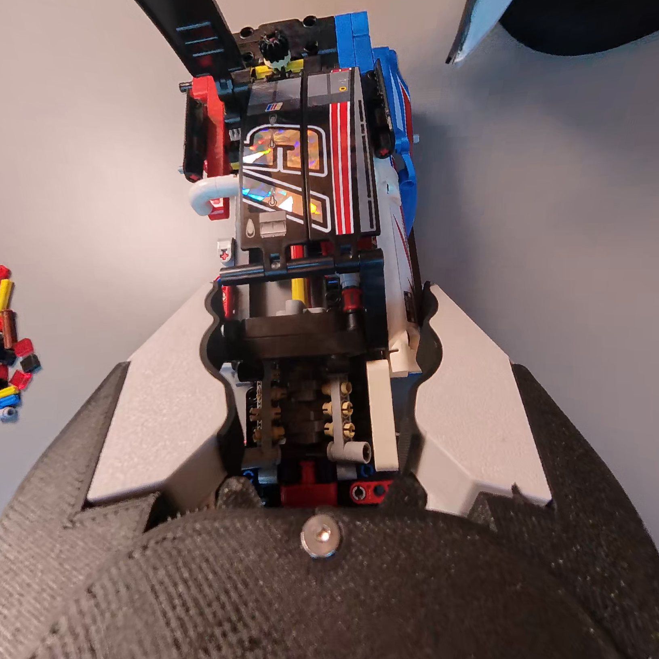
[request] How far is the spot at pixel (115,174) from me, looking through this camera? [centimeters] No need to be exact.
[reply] approx. 20 centimeters
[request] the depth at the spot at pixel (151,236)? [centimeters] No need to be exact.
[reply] approx. 19 centimeters
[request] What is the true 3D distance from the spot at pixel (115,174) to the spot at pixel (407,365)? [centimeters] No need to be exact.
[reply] approx. 22 centimeters
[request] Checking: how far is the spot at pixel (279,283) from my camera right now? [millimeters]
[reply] approx. 129 millimeters
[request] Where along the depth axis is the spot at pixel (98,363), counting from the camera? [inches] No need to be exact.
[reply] approx. 7 inches
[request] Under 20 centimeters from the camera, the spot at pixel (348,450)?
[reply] yes
